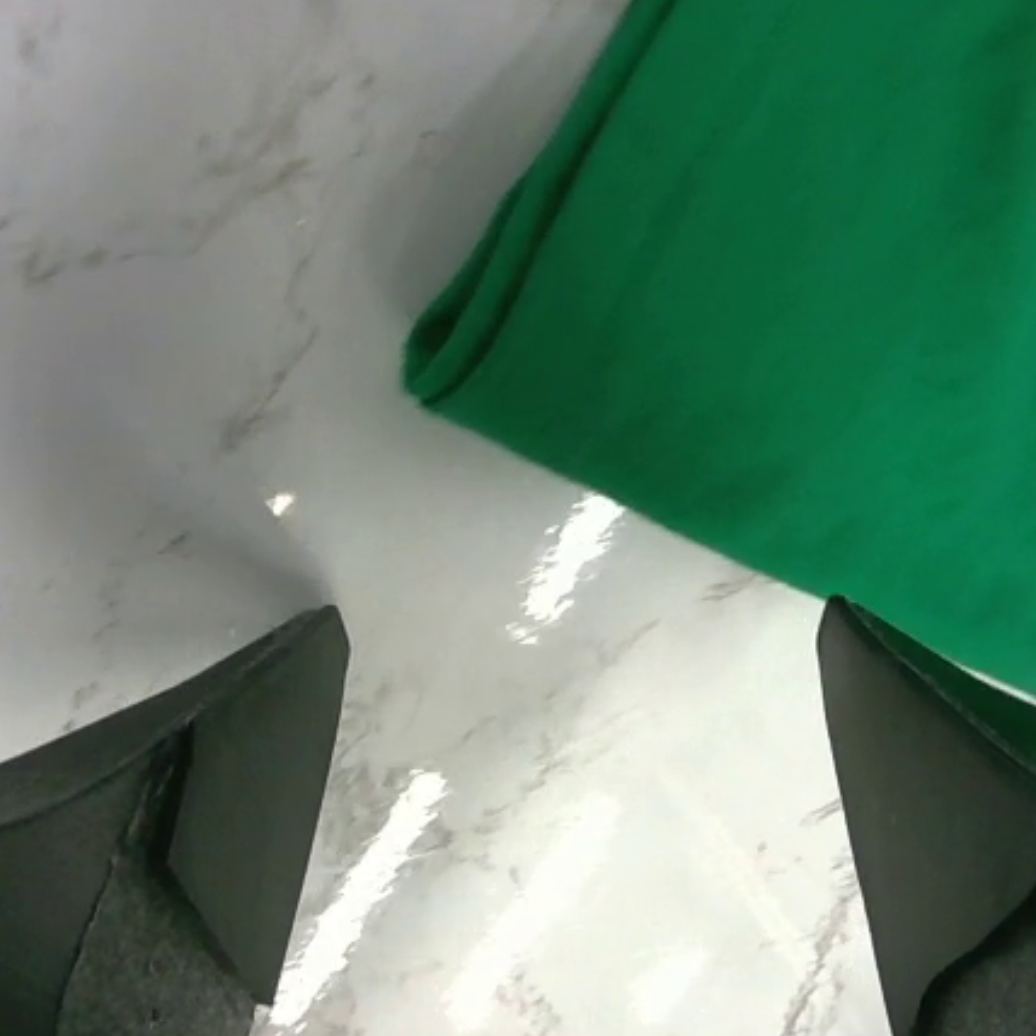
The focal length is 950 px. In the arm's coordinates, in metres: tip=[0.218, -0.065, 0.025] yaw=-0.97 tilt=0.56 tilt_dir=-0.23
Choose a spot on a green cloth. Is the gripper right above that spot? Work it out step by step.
Green cloth: pixel (916, 269)
Going straight down, the gripper lands at: (529, 565)
Offset right in the picture ≈ 0.075 m
Offset up in the picture ≈ 0.043 m
Picture right, in the arm's axes = (cos(yaw), sin(yaw)) = (cos(-0.97), sin(-0.97)) = (0.565, -0.825)
Picture up, in the arm's axes = (-sin(yaw), cos(yaw)) = (0.825, 0.565)
Move = offset right × picture right + offset up × picture up = 0.075 × (0.565, -0.825) + 0.043 × (0.825, 0.565) = (0.078, -0.038) m
New position = tip + move = (0.218, -0.065) + (0.078, -0.038) = (0.296, -0.103) m
Distance to move = √(0.078² + (-0.038)²) = 0.087 m
Lined up (within 0.02 m)? 0.087 ≥ 0.02, so no
